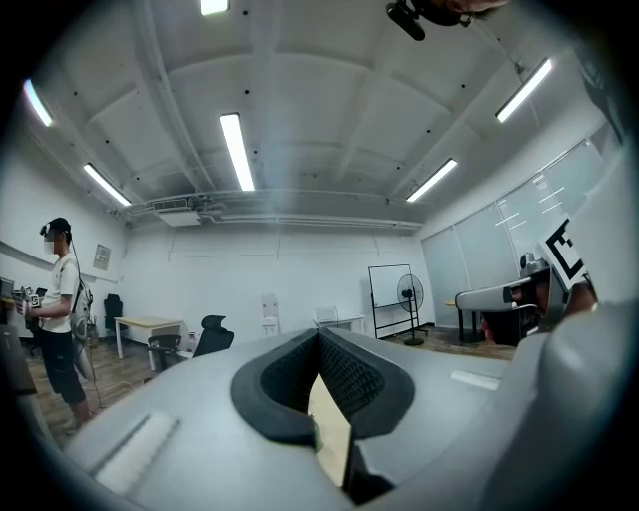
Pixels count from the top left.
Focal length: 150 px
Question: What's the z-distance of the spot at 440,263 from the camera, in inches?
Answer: 123.4 in.

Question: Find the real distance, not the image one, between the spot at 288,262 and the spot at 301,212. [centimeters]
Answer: 121.2 cm.

